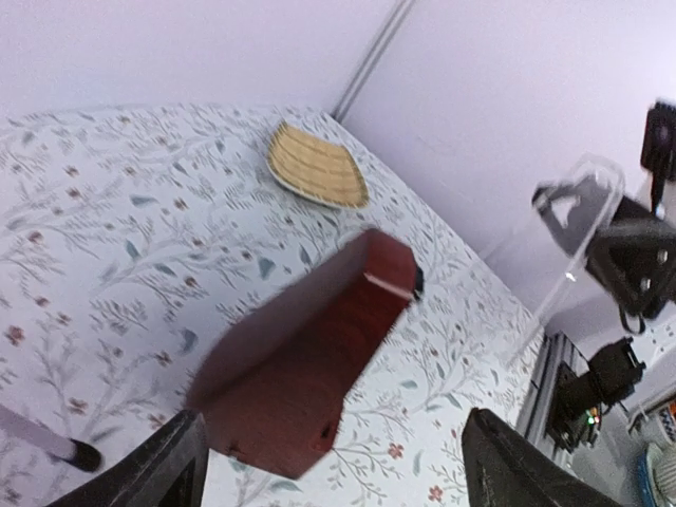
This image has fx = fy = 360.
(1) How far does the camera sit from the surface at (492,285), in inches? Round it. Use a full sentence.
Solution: From the lens, the surface at (492,285) is about 25 inches away.
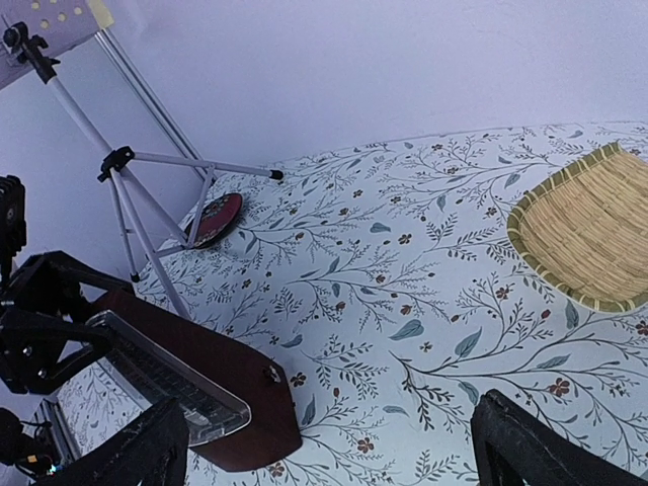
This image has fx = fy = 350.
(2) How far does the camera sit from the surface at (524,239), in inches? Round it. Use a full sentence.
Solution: From the lens, the surface at (524,239) is about 11 inches away.
